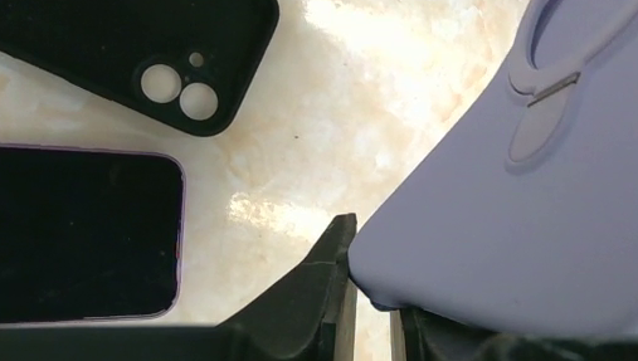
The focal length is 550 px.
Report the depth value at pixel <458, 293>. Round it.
3 in.
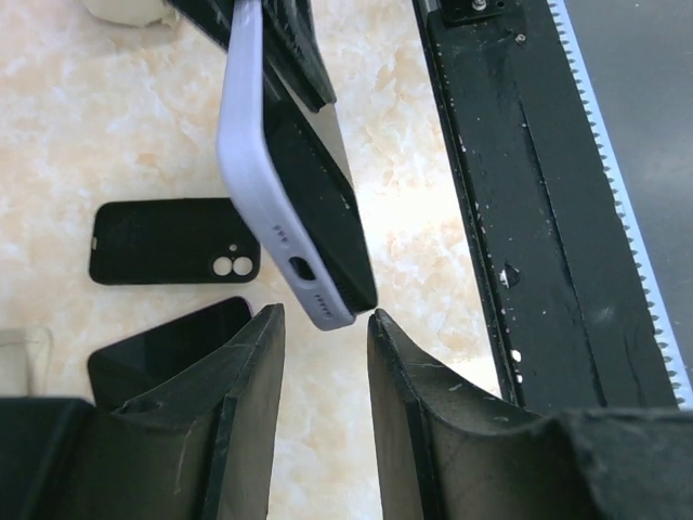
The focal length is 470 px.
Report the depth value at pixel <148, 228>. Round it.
16 in.
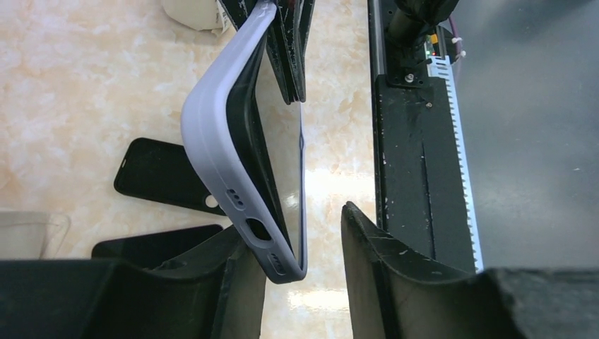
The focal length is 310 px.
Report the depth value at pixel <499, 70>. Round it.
20 in.
